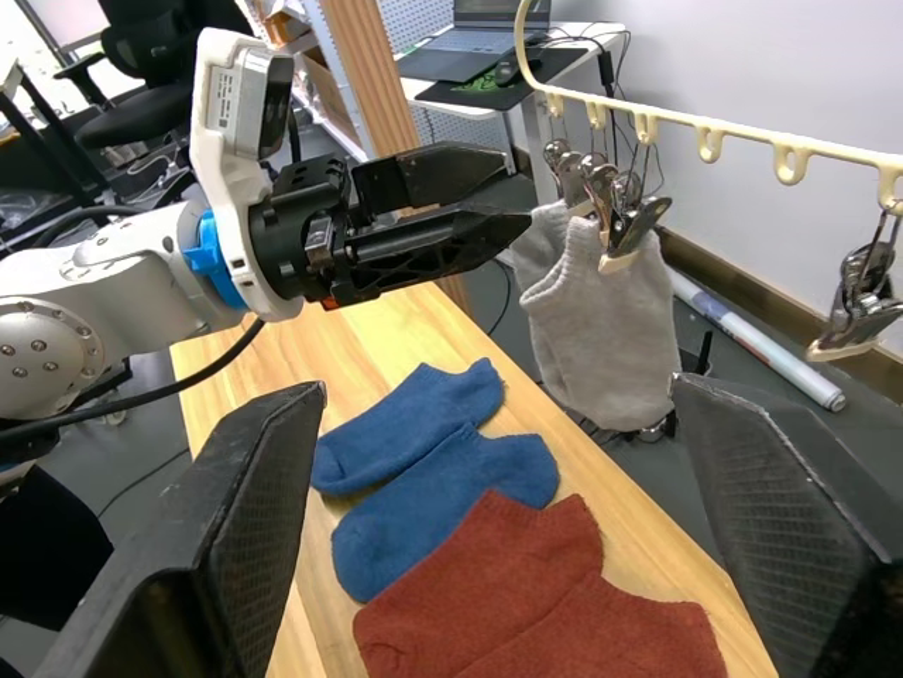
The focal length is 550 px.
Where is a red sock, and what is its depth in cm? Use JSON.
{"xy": [515, 557], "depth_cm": 35.5}
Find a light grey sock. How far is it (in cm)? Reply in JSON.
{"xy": [607, 325], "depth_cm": 35.0}
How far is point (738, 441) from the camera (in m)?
0.08
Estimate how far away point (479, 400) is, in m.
0.46
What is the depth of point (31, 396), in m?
0.25
